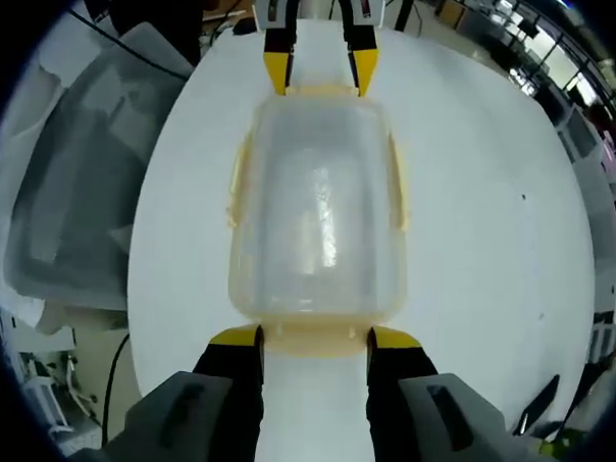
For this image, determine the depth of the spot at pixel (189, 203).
Around 21.3 centimeters
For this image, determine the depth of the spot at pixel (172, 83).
Around 28.4 centimeters
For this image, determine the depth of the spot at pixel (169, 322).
Around 17.9 centimeters
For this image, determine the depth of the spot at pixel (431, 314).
Around 18.2 centimeters
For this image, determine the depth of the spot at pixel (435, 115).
Around 25.2 centimeters
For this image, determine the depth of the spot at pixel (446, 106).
Around 26.1 centimeters
